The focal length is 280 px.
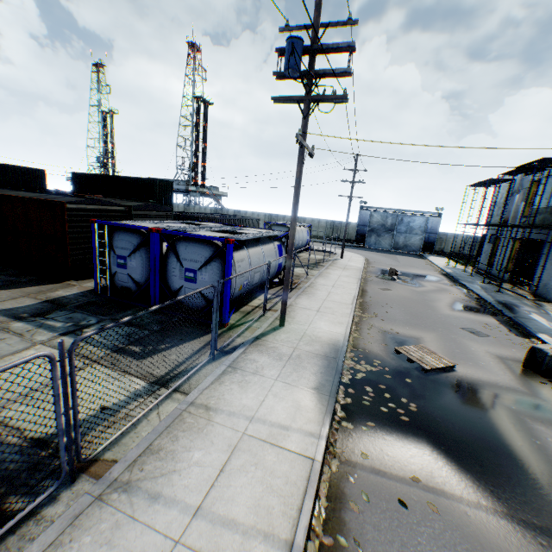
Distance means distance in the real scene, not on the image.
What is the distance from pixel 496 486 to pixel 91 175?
1549 inches

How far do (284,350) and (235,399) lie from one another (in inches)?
104

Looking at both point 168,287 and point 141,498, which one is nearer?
point 141,498

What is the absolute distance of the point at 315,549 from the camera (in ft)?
11.9

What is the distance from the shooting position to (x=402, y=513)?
4.21 metres

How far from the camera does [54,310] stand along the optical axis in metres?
9.39

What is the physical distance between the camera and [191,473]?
427 centimetres

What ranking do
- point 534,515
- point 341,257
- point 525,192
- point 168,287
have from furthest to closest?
point 341,257, point 525,192, point 168,287, point 534,515

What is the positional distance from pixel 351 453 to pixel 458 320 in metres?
11.1

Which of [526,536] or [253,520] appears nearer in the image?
[253,520]

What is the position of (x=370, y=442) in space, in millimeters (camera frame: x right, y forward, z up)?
(1875, 5480, -3314)

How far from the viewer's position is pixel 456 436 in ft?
19.3

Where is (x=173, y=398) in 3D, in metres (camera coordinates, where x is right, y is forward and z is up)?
(-2.16, 5.84, -2.60)

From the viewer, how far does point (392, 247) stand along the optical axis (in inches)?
1699

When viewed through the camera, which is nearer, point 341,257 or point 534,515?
point 534,515

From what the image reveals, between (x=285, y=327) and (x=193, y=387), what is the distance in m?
4.41

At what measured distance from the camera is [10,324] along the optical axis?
818 centimetres

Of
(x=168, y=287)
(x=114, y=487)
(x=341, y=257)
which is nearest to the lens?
(x=114, y=487)

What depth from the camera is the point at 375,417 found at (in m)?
6.19

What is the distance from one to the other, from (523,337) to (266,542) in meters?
13.9

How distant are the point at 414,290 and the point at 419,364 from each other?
1143 centimetres

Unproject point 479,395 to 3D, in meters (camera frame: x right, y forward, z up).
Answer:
(5.51, 7.45, -3.22)

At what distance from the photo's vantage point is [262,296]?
523 inches
